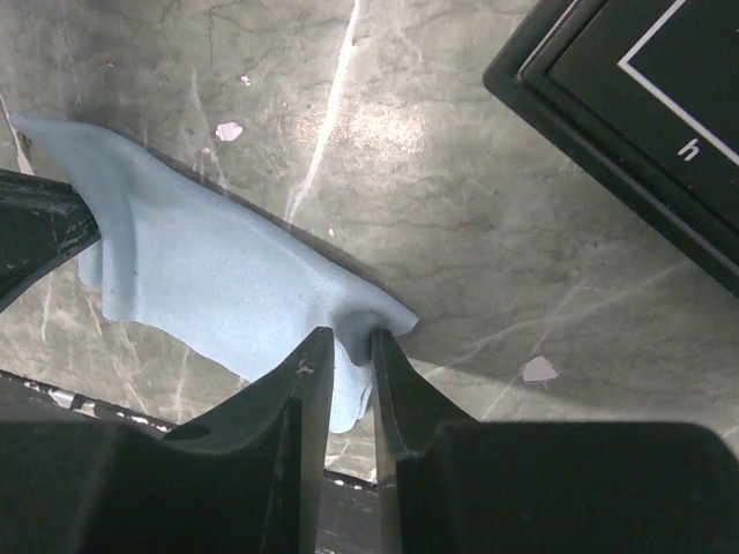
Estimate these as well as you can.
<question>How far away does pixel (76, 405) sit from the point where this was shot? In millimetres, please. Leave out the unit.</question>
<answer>247</answer>
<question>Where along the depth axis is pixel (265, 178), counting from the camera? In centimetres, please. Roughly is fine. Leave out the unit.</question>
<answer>14</answer>
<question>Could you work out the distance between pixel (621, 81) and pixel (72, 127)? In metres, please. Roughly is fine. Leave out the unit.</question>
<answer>0.14</answer>
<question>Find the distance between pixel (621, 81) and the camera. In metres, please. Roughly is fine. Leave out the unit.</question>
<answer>0.08</answer>
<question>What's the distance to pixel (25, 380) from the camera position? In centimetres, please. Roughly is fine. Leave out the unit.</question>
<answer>25</answer>
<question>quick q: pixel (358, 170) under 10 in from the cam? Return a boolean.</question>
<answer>True</answer>
